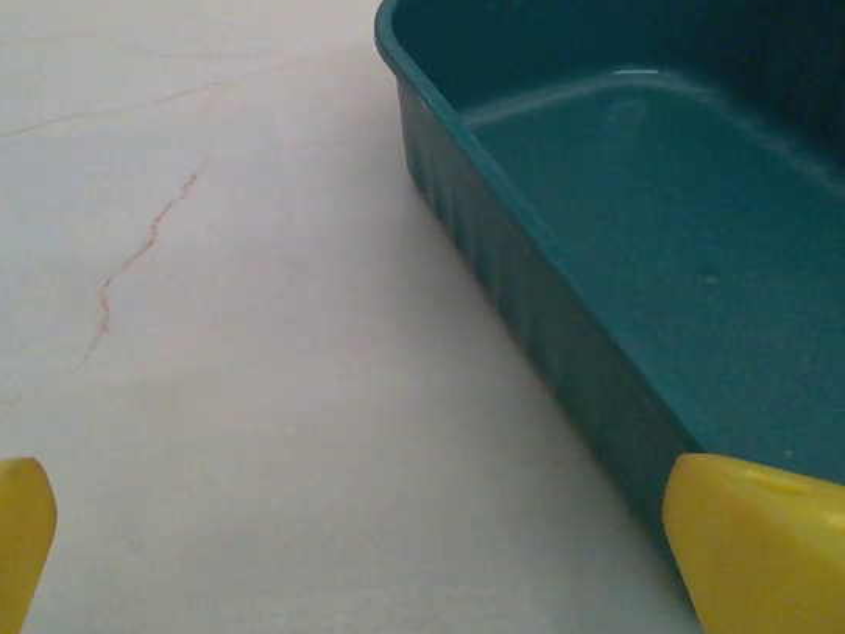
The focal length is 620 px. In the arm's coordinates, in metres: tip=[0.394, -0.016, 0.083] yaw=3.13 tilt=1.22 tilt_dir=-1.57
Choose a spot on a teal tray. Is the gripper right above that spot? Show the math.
Teal tray: pixel (621, 91)
Spot straight below the gripper: (375, 612)
Gap right in the image ≈ 0.114 m
Gap up in the image ≈ 0.194 m
Image right, in the arm's axes = (cos(yaw), sin(yaw)) = (cos(3.13), sin(3.13)) = (-1.000, 0.012)
Image up, in the arm's axes = (-sin(yaw), cos(yaw)) = (-0.012, -1.000)
Move = gap right × image right + gap up × image up = 0.114 × (-1.000, 0.012) + 0.194 × (-0.012, -1.000) = (-0.116, -0.193) m
Goal = tip + move = (0.394, -0.016) + (-0.116, -0.193) = (0.278, -0.209) m
Length of the move = √((-0.116)² + (-0.193)²) = 0.225 m
Lined up (within 0.02 m)? 0.225 ≥ 0.02, so no
